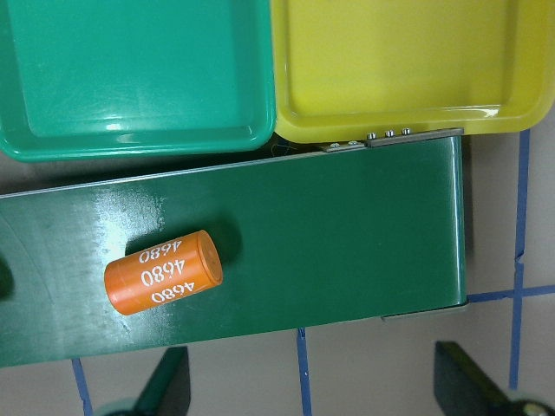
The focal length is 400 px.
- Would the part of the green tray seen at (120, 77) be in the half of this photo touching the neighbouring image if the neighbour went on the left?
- Yes
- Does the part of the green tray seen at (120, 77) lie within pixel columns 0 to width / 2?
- Yes
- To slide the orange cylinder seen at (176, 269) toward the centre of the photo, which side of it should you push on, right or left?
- Left
